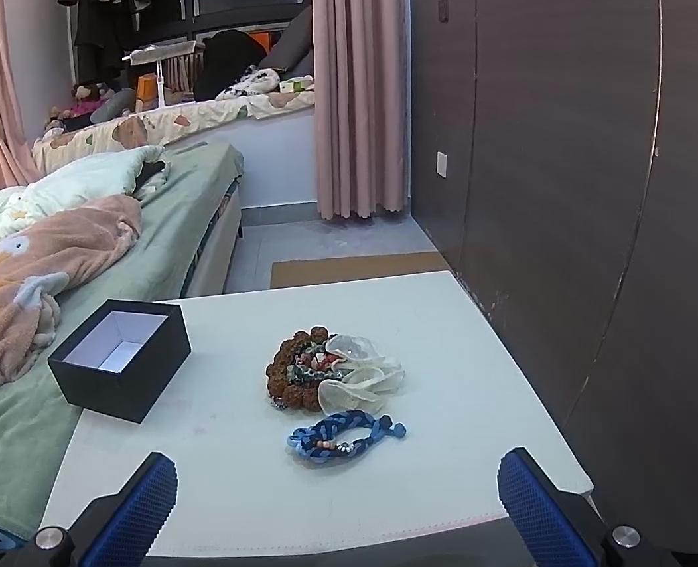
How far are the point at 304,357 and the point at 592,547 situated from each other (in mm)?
333

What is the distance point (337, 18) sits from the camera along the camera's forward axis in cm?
148.2

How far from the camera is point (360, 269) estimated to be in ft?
5.133

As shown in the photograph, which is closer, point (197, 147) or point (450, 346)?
point (450, 346)

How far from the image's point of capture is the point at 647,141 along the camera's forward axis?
0.519 m

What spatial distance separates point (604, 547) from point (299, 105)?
196.8 centimetres

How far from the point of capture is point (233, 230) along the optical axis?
1.583 m

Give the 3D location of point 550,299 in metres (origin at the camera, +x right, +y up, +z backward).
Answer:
(0.475, -0.026, -0.882)

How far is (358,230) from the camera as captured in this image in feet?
6.308

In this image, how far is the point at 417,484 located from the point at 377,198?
178.9 centimetres

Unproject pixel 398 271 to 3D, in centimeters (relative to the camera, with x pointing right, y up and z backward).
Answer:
(18.8, 4.8, -155.0)

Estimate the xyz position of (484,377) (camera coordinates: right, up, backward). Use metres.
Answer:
(0.131, -0.088, -0.371)

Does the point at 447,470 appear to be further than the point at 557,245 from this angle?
No

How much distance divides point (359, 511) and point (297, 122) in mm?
1855

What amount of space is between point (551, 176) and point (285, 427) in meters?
0.814

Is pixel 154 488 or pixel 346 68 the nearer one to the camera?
pixel 154 488

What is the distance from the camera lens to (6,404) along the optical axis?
0.339 m

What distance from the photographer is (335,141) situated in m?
1.750

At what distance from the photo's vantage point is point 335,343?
38.6cm

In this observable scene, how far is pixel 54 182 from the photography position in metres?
0.943

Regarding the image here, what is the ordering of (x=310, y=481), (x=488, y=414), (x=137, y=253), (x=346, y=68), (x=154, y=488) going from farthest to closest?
(x=346, y=68)
(x=137, y=253)
(x=488, y=414)
(x=310, y=481)
(x=154, y=488)

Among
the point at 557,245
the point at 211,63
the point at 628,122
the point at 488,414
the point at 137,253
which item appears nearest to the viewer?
the point at 488,414

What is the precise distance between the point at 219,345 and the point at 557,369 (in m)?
0.770
